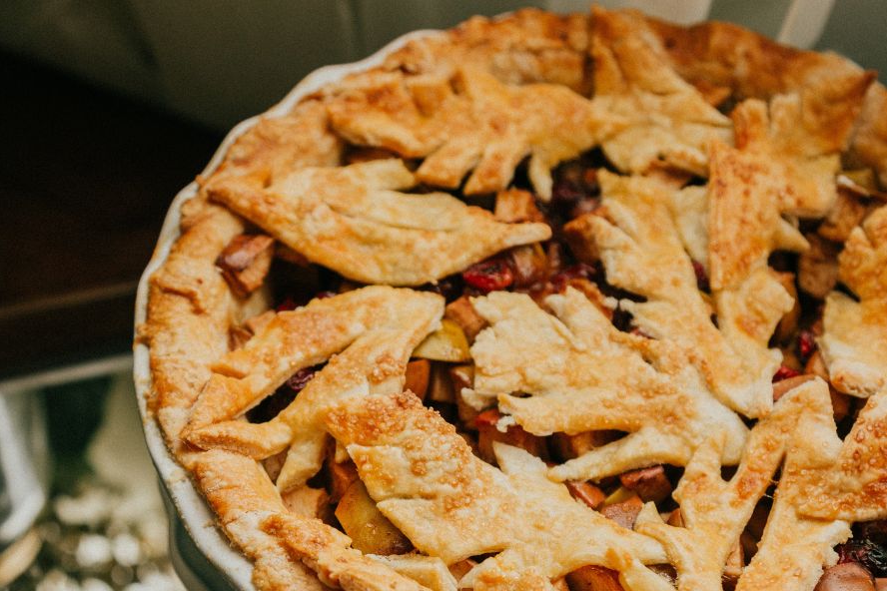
* **true distance the pale pastry dough near (x=375, y=222) to point (x=272, y=261) (millimetres):** 35
* **measured depth of the pale pastry dough near (x=375, y=222) (millimetres):** 533
* **point (x=660, y=289) vs point (x=90, y=349) farther:** point (x=90, y=349)
* **camera range to point (x=587, y=330) (millimetres):** 510
* **Euclidean distance point (x=660, y=289) to point (x=90, y=349) (millimetres):** 218
